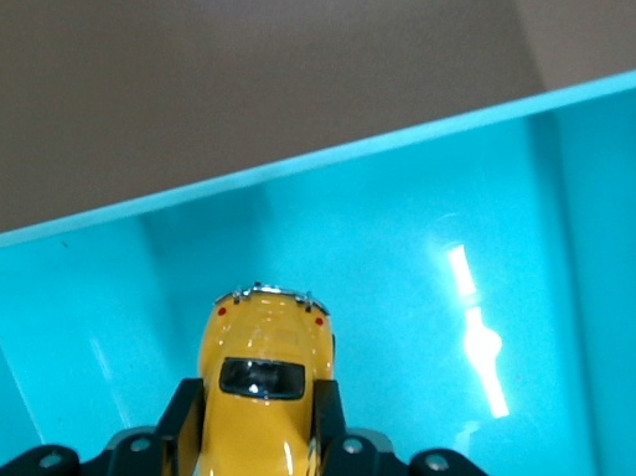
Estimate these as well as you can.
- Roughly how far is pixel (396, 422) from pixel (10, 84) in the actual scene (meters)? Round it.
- Looks like 0.25 meters.
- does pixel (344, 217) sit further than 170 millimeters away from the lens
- Yes
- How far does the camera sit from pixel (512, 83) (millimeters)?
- About 218 millimeters.
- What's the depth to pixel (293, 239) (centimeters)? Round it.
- 23 centimeters, roughly.
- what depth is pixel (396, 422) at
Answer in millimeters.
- Somewhere near 258 millimeters.
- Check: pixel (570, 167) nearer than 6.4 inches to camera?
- No
